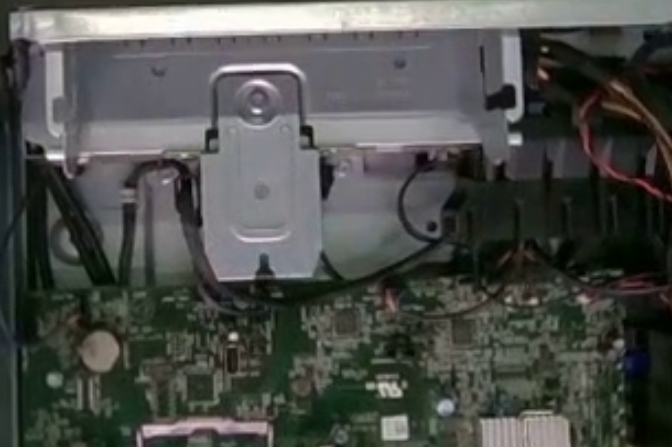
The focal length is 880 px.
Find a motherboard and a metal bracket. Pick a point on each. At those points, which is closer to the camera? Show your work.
Motherboard: at (459, 412), depth ≈ 43.7 cm
Metal bracket: at (263, 221), depth ≈ 35.9 cm
Comparison: 35.9 < 43.7
Closer: metal bracket
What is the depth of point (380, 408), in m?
0.44
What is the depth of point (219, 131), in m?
0.36
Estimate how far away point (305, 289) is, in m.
0.44
